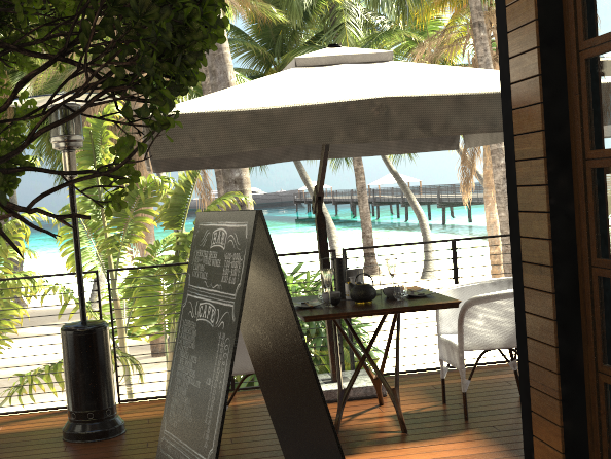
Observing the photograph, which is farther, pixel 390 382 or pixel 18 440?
pixel 390 382

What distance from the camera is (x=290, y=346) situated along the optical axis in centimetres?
393

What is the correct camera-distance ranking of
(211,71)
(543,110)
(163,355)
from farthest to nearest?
(163,355) > (211,71) > (543,110)

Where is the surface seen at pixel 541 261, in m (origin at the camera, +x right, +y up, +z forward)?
(1.04, -0.14, 4.09)

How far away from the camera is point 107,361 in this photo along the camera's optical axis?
569 centimetres

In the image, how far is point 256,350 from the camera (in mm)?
4361

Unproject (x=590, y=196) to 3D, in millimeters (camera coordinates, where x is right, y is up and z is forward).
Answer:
(1188, 139, 3882)

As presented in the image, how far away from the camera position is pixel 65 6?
1.93m

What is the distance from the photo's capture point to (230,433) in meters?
5.56

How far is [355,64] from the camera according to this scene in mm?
5345

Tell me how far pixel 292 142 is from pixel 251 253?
920 millimetres

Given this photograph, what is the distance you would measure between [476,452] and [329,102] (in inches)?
79.0

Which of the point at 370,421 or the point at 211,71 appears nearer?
the point at 370,421

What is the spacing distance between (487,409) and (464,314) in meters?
0.71

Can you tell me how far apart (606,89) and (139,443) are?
11.1 ft

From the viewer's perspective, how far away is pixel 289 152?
683cm

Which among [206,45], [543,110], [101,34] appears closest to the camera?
[101,34]

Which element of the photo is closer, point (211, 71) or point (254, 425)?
point (254, 425)

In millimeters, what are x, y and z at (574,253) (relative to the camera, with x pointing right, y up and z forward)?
(1161, -105, 4018)

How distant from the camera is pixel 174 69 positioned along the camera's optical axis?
1.27 meters

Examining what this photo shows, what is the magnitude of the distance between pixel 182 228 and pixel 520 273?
7.71 m

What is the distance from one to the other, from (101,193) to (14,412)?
21.1 feet

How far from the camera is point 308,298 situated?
5901 mm
